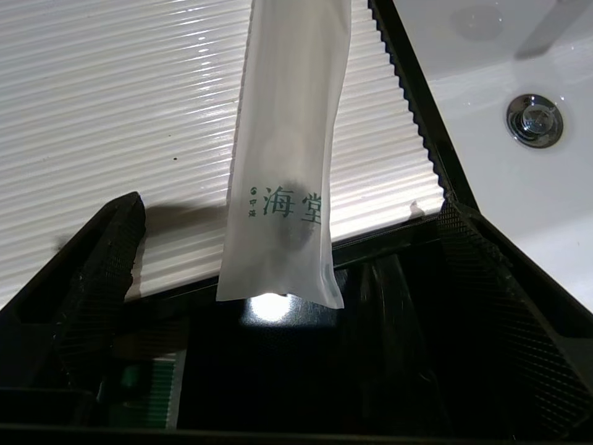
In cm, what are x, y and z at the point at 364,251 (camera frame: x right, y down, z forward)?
(2.7, 1.2, 16.6)

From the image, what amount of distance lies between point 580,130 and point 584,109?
0.074ft

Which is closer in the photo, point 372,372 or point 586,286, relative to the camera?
point 372,372

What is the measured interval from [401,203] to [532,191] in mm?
268

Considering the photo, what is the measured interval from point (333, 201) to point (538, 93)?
338mm

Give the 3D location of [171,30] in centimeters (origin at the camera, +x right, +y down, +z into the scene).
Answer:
(-5.9, -9.0, 18.5)

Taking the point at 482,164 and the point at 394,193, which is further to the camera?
the point at 482,164

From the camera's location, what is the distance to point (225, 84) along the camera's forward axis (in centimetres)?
17.9

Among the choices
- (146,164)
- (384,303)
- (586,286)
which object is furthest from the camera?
(586,286)

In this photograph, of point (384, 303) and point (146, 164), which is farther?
point (384, 303)

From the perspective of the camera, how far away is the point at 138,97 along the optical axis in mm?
173

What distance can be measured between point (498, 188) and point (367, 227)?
0.257 m

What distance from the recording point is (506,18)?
350 millimetres

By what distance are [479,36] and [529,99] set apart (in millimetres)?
90

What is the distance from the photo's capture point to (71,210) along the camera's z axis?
0.150 metres

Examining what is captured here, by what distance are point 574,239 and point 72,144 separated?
1.314 feet

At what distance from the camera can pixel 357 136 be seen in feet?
0.590

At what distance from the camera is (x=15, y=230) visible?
14.4 centimetres

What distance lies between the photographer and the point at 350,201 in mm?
172

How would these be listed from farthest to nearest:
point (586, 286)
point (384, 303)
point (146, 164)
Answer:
1. point (586, 286)
2. point (384, 303)
3. point (146, 164)

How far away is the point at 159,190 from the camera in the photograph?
0.526ft

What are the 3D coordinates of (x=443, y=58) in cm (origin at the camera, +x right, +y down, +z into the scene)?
(12.5, -14.0, 35.9)

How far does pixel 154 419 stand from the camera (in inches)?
6.13
